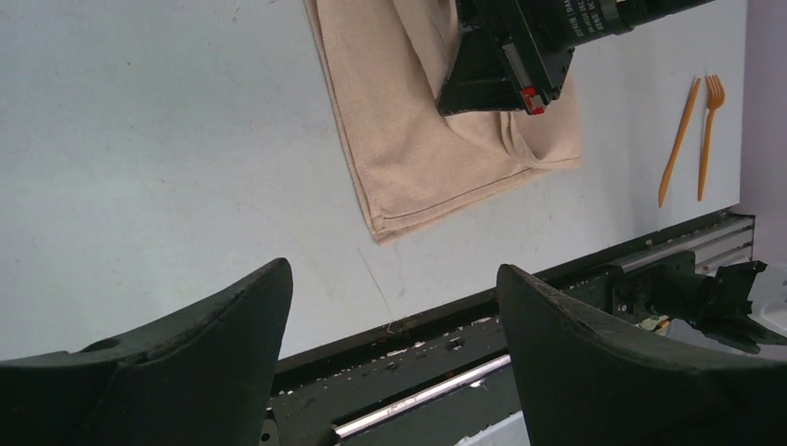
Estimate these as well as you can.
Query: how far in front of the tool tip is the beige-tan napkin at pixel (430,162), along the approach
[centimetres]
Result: 18.4 cm
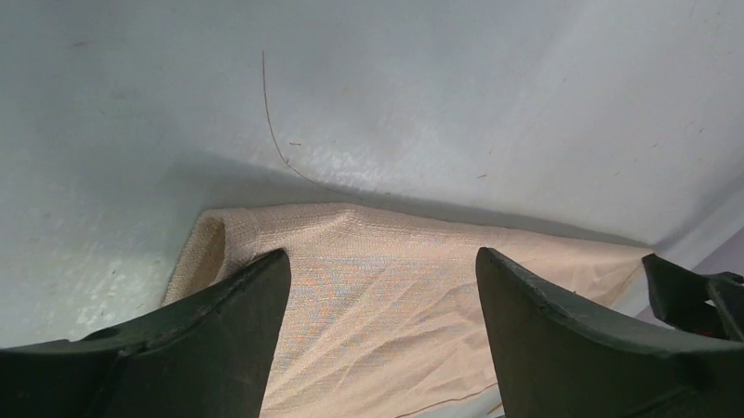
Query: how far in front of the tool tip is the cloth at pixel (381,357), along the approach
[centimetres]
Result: 0.8 cm
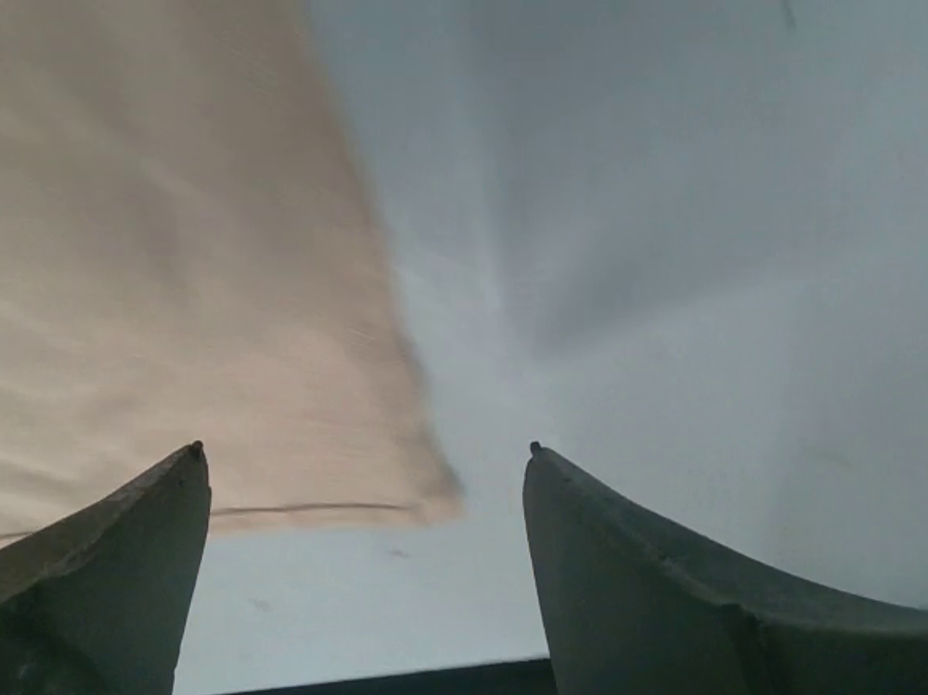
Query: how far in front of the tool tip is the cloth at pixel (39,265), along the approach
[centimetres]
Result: 3.9 cm
